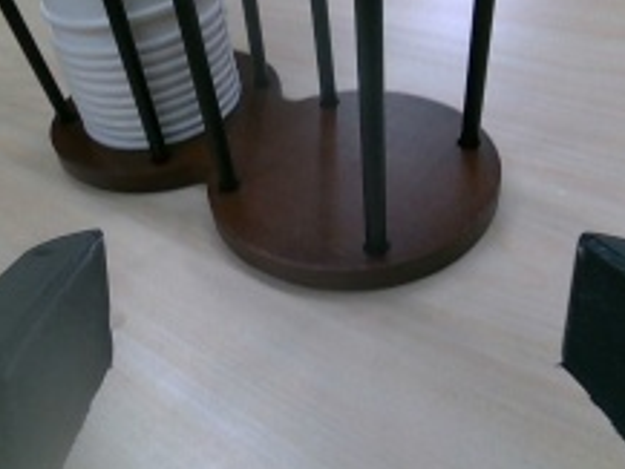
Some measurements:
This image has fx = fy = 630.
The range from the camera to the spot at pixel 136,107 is 233 mm.
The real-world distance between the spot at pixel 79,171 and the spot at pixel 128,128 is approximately 28 mm.
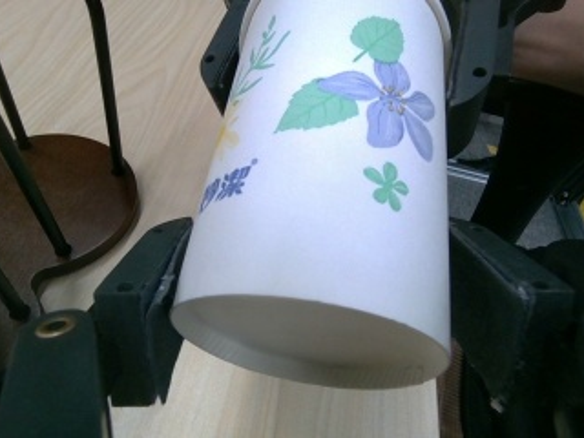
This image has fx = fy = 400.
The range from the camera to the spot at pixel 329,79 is 73 mm.
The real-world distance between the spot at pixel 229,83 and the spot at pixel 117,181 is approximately 159 mm.
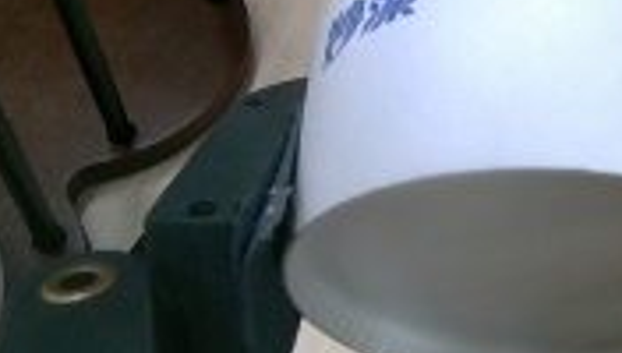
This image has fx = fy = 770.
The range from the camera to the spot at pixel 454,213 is 63 mm.
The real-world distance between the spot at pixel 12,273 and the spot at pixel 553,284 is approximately 183 mm.
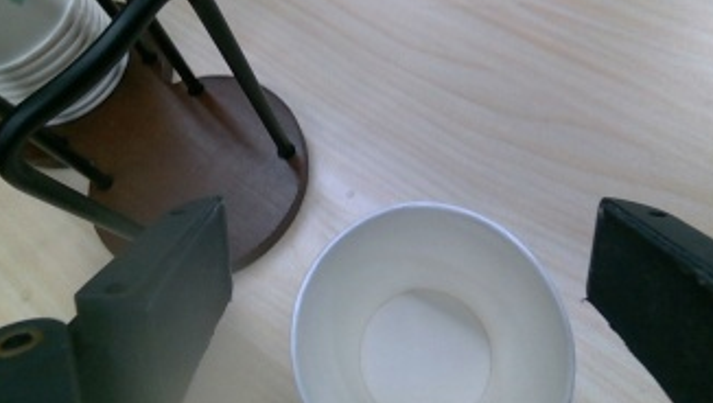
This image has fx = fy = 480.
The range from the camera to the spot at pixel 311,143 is 239 mm.
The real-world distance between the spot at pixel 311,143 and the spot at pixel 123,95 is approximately 105 mm.
